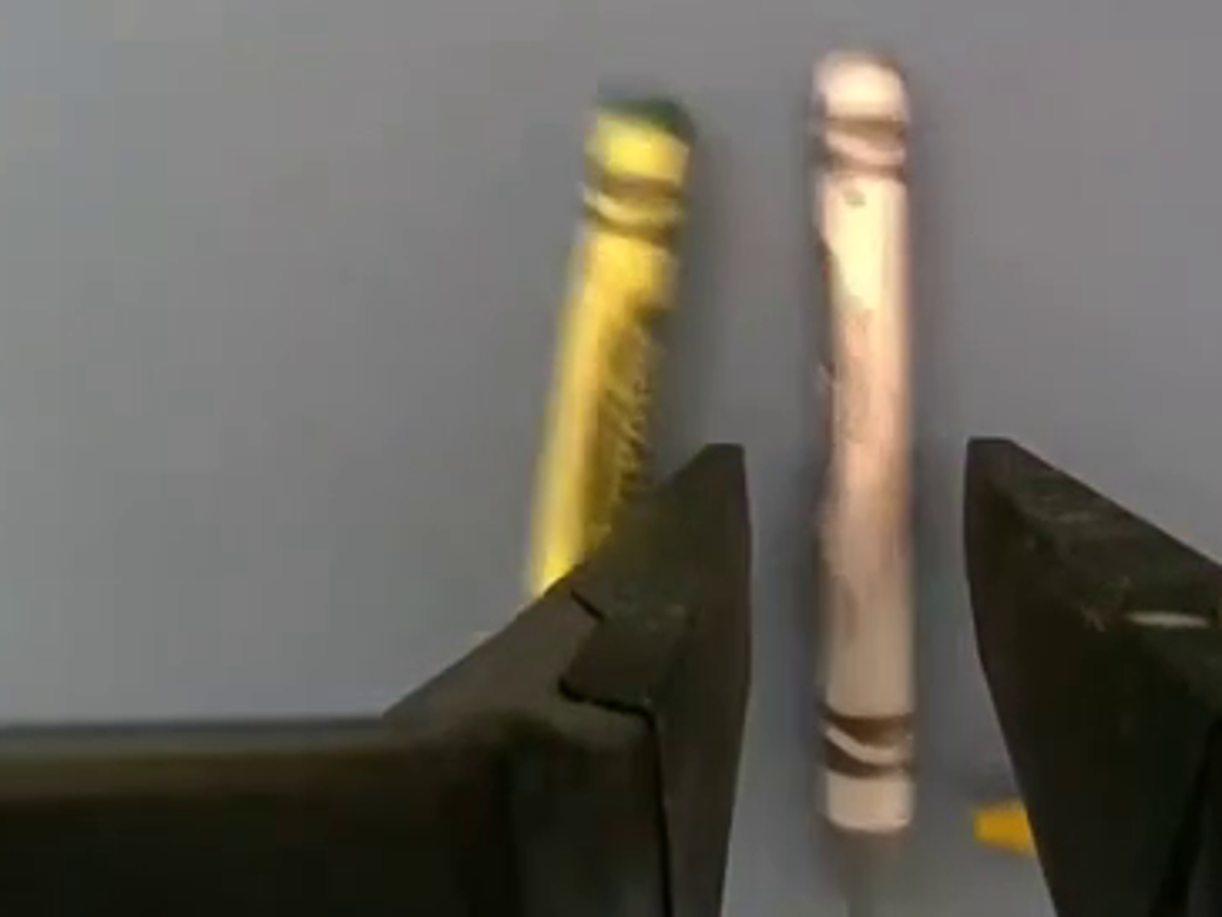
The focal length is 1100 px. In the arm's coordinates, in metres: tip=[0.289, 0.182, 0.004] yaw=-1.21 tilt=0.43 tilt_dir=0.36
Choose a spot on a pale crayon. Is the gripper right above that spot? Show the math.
Pale crayon: at (857, 394)
Where the gripper would land: (862, 507)
Offset right in the image ≈ 0.000 m
Offset up in the image ≈ 0.011 m
Image right, in the arm's axes = (cos(yaw), sin(yaw)) = (cos(-1.21), sin(-1.21)) = (0.353, -0.936)
Image up, in the arm's axes = (-sin(yaw), cos(yaw)) = (0.936, 0.353)
Move = offset right × image right + offset up × image up = 0.000 × (0.353, -0.936) + 0.011 × (0.936, 0.353) = (0.010, 0.004) m
New position = tip + move = (0.289, 0.182) + (0.010, 0.004) = (0.299, 0.186) m
Length of the move = √(0.010² + 0.004²) = 0.011 m
Lined up (within 0.02 m)? 0.011 < 0.02, so yes
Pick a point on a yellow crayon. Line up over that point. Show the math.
Yellow crayon: at (599, 357)
Where the gripper would land: (862, 507)
Offset right in the image ≈ -0.025 m
Offset up in the image ≈ 0.015 m
Image right, in the arm's axes = (cos(yaw), sin(yaw)) = (cos(-1.21), sin(-1.21)) = (0.353, -0.936)
Image up, in the arm's axes = (-sin(yaw), cos(yaw)) = (0.936, 0.353)
Move = offset right × image right + offset up × image up = -0.025 × (0.353, -0.936) + 0.015 × (0.936, 0.353) = (0.005, 0.029) m
New position = tip + move = (0.289, 0.182) + (0.005, 0.029) = (0.294, 0.211) m
Length of the move = √(0.005² + 0.029²) = 0.029 m
Lined up already (within 0.02 m)? 0.029 ≥ 0.02, so no
